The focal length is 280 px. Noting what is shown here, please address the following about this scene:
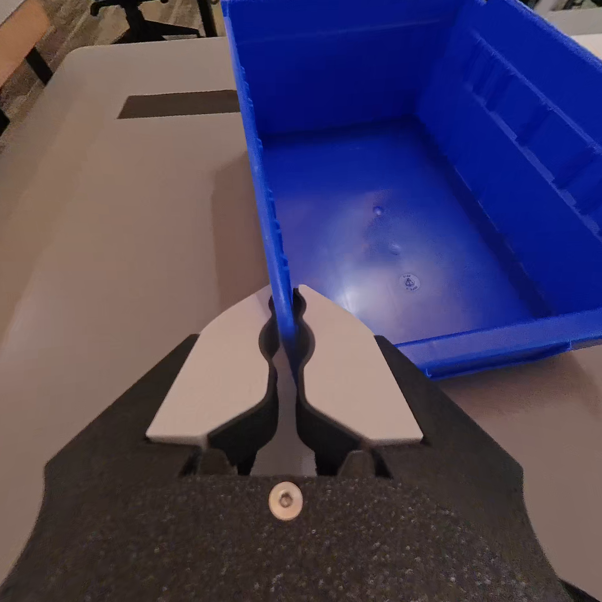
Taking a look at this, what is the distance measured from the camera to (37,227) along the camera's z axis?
260 millimetres

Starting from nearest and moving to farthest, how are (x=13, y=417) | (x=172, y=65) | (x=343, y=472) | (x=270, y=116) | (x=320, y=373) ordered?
(x=343, y=472) → (x=320, y=373) → (x=13, y=417) → (x=270, y=116) → (x=172, y=65)

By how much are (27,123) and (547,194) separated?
0.55 metres

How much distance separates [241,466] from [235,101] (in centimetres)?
39.7

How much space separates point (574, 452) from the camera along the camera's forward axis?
0.552ft

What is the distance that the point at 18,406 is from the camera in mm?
183

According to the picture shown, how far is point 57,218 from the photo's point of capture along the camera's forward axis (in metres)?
0.27

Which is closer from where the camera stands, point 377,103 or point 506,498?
point 506,498

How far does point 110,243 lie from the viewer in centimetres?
24.9

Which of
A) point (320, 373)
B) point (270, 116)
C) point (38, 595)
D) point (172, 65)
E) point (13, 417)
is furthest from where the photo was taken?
point (172, 65)

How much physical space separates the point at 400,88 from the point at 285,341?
1.027 ft

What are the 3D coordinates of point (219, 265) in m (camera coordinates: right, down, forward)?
(-0.070, -0.030, 0.236)

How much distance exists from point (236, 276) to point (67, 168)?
9.71 inches

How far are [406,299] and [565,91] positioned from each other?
6.32 inches

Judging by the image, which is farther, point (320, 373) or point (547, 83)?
point (547, 83)

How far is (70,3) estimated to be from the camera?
238.1cm

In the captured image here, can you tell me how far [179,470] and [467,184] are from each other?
0.31 metres

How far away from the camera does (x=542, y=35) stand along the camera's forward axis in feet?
0.65

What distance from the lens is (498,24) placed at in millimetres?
222

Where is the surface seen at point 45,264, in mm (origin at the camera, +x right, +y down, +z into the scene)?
(-228, -32, 239)

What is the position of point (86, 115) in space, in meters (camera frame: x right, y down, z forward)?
(-0.270, -0.231, 0.345)

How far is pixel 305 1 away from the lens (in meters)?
0.22

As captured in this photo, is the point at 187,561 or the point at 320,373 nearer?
the point at 187,561
